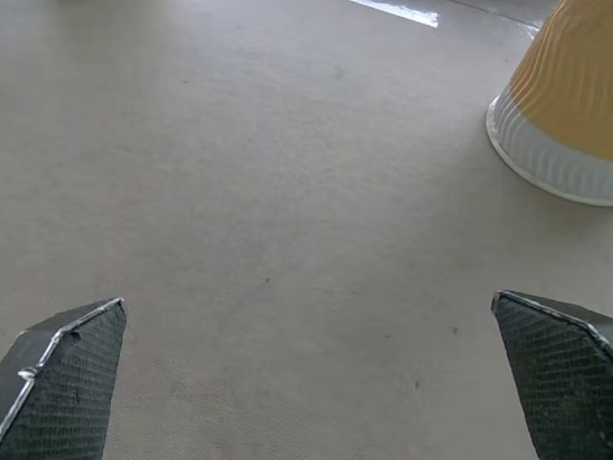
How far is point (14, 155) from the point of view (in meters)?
0.189

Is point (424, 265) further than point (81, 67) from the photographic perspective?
No

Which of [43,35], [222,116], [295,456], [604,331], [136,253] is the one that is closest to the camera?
[604,331]

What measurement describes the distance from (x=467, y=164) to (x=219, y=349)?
0.127 m

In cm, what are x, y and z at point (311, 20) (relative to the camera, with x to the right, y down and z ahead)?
(0.2, -10.8, 27.3)

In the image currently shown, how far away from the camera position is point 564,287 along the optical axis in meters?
0.176

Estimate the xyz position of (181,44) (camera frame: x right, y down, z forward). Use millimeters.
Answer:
(-60, -89, 248)

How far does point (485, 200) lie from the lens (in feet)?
0.660

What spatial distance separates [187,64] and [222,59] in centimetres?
1.7

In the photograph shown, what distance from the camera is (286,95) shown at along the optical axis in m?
0.229

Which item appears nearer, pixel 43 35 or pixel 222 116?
pixel 222 116

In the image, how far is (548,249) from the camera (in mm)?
188

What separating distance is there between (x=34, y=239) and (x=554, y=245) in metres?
0.179

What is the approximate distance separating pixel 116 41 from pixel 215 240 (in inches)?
5.34

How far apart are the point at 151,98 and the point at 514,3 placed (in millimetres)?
213

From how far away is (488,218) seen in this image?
0.639 feet

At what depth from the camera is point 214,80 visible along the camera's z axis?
0.232m

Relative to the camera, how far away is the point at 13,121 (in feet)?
0.661

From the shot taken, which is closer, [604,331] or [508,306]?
[604,331]

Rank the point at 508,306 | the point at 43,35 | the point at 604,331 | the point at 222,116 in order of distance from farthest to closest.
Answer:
1. the point at 43,35
2. the point at 222,116
3. the point at 508,306
4. the point at 604,331

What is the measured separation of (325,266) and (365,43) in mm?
140

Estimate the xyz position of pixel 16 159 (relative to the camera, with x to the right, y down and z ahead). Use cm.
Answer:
(-11.0, -2.7, 18.8)

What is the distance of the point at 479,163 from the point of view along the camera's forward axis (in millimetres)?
215
